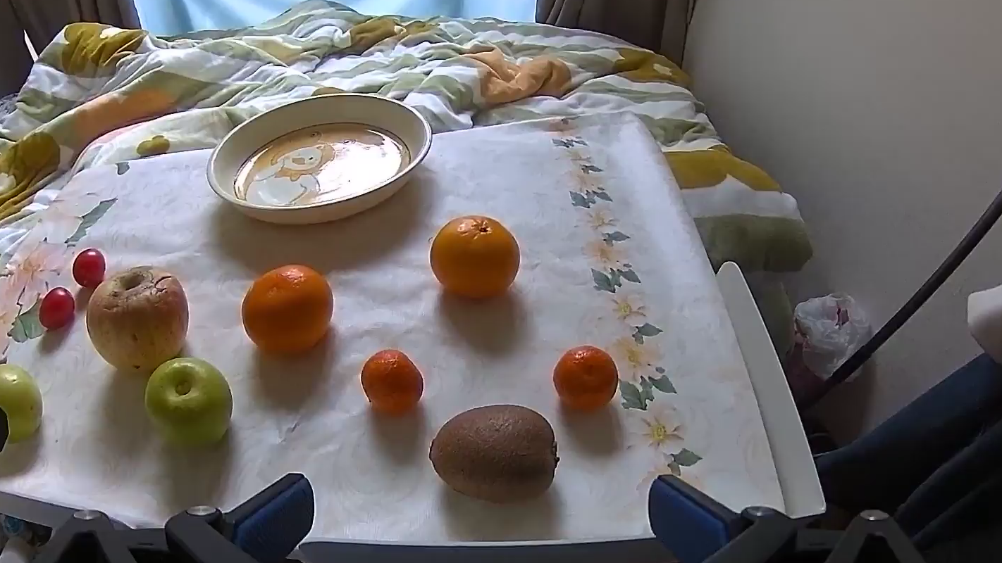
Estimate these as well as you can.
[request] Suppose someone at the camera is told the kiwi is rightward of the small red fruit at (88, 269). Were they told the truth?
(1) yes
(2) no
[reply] (1) yes
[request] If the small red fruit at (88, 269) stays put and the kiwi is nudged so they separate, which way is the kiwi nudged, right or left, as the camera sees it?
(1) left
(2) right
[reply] (2) right
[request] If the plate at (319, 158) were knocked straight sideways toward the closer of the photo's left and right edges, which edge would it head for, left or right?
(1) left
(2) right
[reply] (1) left
